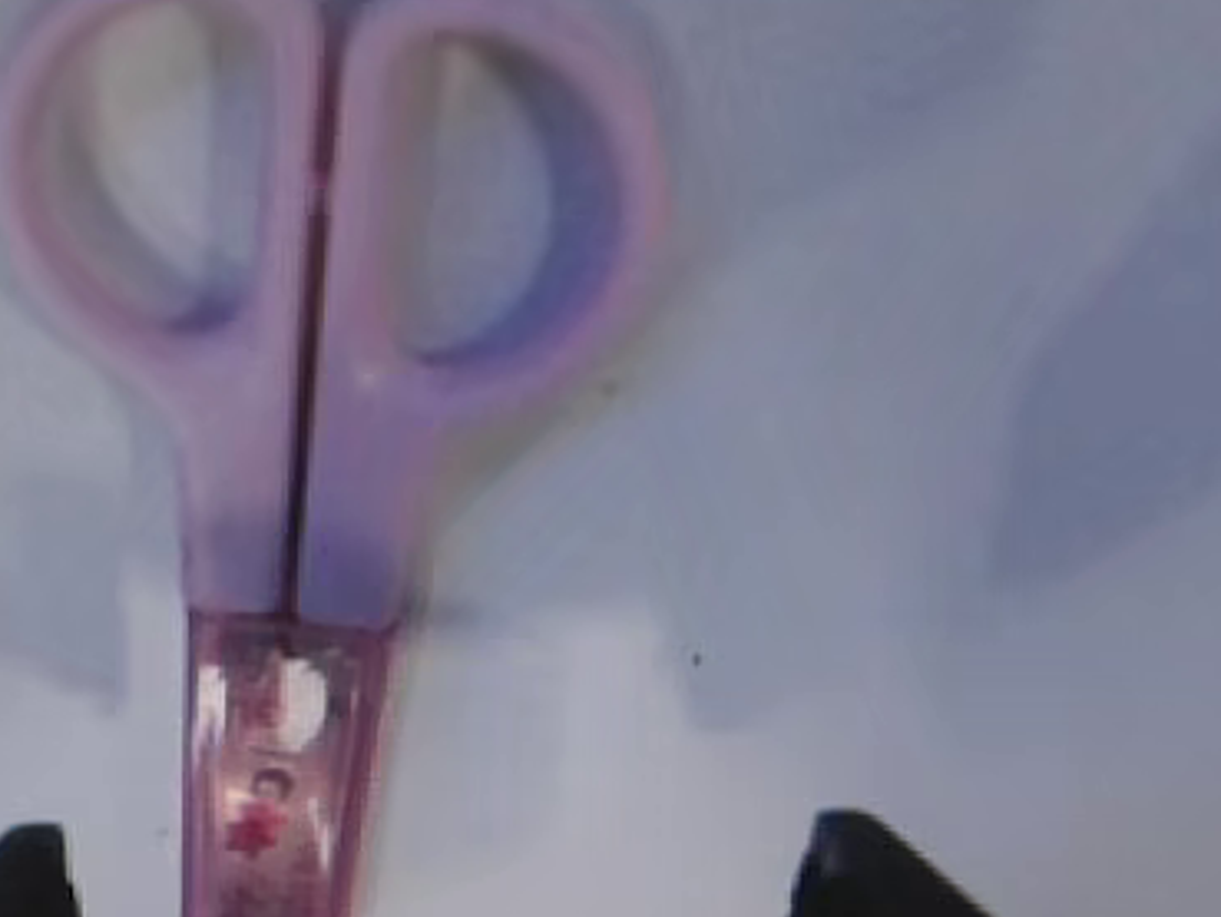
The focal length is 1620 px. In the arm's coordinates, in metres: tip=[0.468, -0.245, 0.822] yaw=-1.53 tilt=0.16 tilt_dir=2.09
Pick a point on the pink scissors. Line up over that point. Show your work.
Pink scissors: at (299, 501)
Where the gripper would land: (467, 638)
Error right in the image ≈ -0.014 m
Error up in the image ≈ 0.015 m
Image right, in the arm's axes = (cos(yaw), sin(yaw)) = (cos(-1.53), sin(-1.53)) = (0.041, -0.999)
Image up, in the arm's axes = (-sin(yaw), cos(yaw)) = (0.999, 0.041)
Move = error right · image right + error up · image up = -0.014 · (0.041, -0.999) + 0.015 · (0.999, 0.041) = (0.014, 0.015) m
Target = tip + move = (0.468, -0.245) + (0.014, 0.015) = (0.482, -0.230) m
Length of the move = √(0.014² + 0.015²) = 0.021 m
Lined up before the move (within 0.02 m)? 0.021 ≥ 0.02, so no
